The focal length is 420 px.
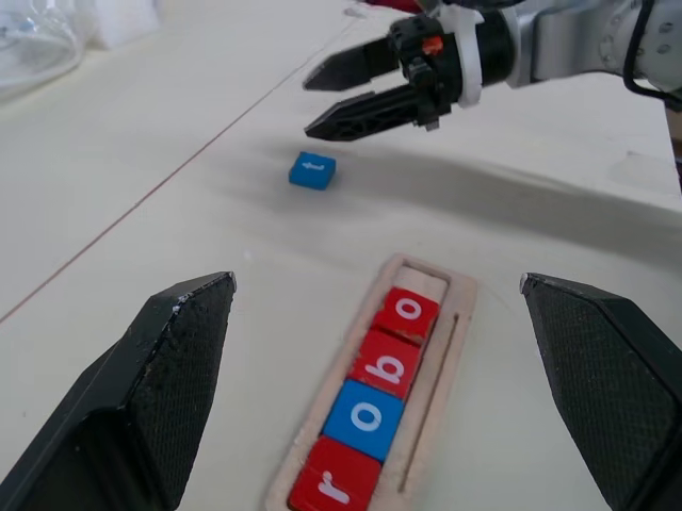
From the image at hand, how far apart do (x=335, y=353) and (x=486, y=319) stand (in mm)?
93

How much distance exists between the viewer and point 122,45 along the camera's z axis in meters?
0.449

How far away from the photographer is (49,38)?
35.8cm

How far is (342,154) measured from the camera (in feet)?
1.165

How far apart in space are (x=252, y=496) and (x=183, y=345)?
0.140 meters

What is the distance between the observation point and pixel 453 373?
0.735 feet

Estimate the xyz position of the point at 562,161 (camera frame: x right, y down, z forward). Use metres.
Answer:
(0.198, -0.086, 0.373)

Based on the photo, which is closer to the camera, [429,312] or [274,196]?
[429,312]

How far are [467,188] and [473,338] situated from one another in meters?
0.139

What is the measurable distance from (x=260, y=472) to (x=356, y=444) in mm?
45

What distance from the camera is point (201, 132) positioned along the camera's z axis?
34.9 centimetres

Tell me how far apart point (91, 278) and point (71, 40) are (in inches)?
10.36

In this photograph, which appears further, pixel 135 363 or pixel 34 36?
pixel 34 36

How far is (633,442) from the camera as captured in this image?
0.064 m

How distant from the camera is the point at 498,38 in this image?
26.3 centimetres

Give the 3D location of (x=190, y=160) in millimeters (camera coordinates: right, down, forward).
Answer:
(-117, -76, 328)

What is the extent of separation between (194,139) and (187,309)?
0.301m

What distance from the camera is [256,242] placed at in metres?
0.285

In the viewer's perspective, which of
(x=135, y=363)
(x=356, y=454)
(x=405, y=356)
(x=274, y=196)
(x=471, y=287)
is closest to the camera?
(x=135, y=363)

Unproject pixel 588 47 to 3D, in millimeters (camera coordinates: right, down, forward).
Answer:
(158, -134, 265)

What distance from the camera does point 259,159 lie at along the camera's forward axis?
342 millimetres

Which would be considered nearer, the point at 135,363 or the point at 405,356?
the point at 135,363

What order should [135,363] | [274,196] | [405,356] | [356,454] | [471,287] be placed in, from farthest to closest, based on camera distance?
[274,196] > [471,287] > [405,356] > [356,454] > [135,363]
